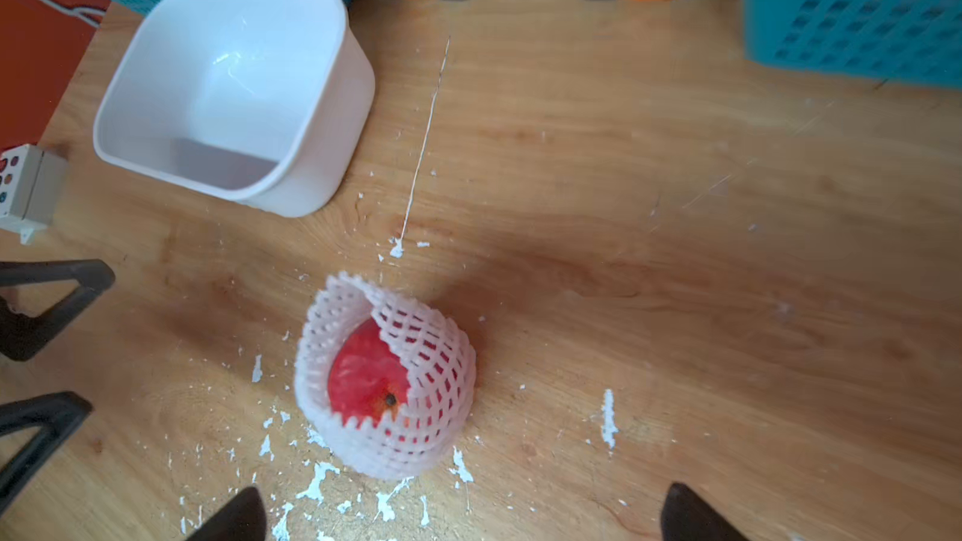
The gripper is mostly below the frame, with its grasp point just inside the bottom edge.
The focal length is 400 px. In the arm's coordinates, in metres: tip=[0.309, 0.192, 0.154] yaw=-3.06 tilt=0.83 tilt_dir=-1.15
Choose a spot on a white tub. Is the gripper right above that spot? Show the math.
White tub: at (239, 96)
Going straight down, the gripper lands at: (556, 454)
Gap right in the image: about -0.293 m
Gap up in the image: about 0.297 m
Image right, in the arm's axes = (cos(yaw), sin(yaw)) = (cos(-3.06), sin(-3.06)) = (-0.997, -0.082)
Image up, in the arm's axes = (-sin(yaw), cos(yaw)) = (0.082, -0.997)
Move = gap right * image right + gap up * image up = -0.293 * (-0.997, -0.082) + 0.297 * (0.082, -0.997) = (0.316, -0.272) m
Target = tip + move = (0.309, 0.192) + (0.316, -0.272) = (0.625, -0.080) m
Length of the move = sqrt(0.316^2 + (-0.272)^2) = 0.417 m
Lined up (within 0.02 m)? 0.417 >= 0.02, so no
